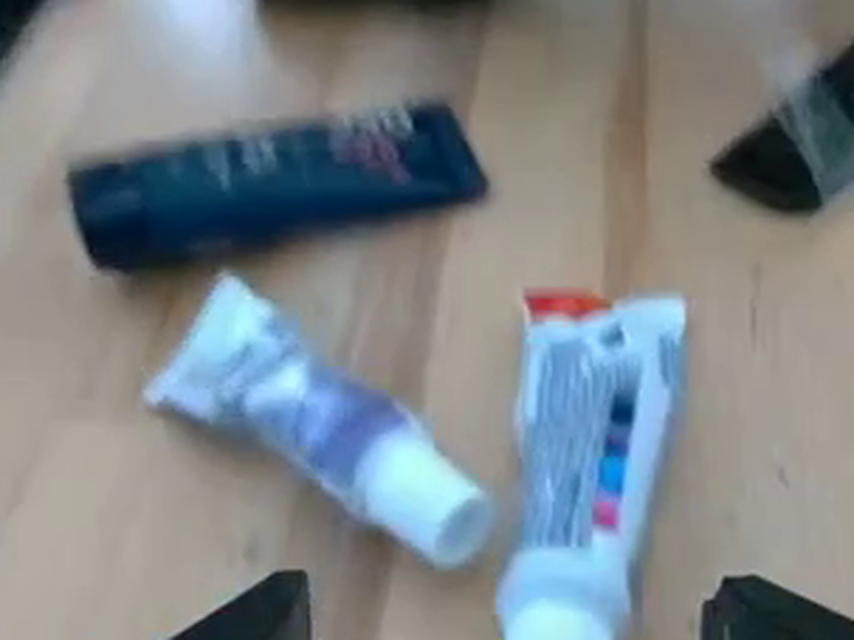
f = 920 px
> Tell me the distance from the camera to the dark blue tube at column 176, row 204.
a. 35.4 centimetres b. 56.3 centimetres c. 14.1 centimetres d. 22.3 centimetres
d
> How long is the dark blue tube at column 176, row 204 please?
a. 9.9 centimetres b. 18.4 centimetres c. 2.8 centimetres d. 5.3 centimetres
a
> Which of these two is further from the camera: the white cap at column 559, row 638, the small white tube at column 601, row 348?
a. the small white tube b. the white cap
a
